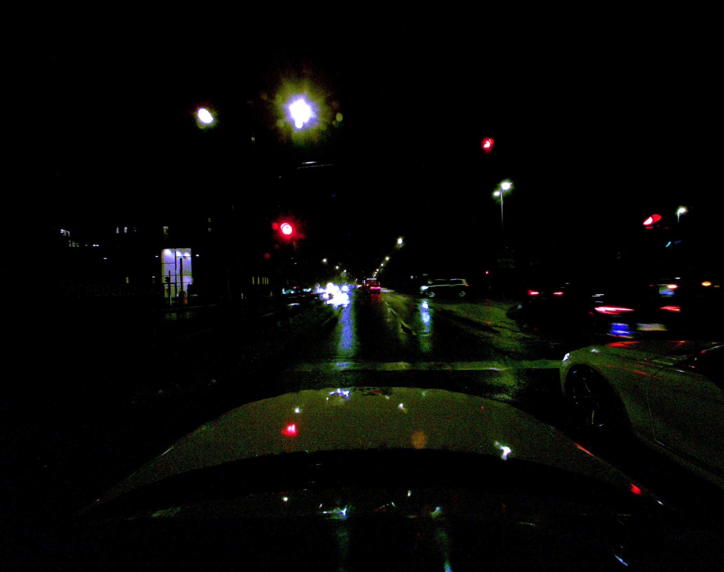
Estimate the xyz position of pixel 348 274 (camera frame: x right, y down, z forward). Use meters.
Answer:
(-2.87, -1.60, 42.31)

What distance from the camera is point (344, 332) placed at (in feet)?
29.5

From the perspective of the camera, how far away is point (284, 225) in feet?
28.7

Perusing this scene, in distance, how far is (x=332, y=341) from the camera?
768 cm

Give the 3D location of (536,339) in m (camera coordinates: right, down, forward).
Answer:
(4.58, 1.46, 7.30)

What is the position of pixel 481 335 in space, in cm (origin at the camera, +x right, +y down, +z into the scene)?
(336, 149, 793)

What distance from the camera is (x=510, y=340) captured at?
23.6ft

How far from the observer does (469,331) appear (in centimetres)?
863

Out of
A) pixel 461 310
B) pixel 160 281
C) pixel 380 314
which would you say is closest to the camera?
pixel 380 314

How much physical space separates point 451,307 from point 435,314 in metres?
3.46

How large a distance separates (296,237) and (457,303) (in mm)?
13937

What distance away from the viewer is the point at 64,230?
9.70 feet

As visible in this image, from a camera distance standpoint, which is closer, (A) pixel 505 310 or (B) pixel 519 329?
(B) pixel 519 329

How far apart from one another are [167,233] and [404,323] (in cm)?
4682

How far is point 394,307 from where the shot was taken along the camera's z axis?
17.1 meters

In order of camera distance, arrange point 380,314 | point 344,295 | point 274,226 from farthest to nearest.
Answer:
point 344,295 > point 380,314 > point 274,226

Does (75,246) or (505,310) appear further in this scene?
(505,310)

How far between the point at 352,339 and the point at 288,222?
4.31 m

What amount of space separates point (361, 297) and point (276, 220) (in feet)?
111

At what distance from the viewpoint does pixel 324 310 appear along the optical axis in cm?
1369

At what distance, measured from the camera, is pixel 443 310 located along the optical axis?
50.2 feet

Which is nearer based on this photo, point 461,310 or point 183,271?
point 461,310

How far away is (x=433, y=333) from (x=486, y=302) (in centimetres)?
1294
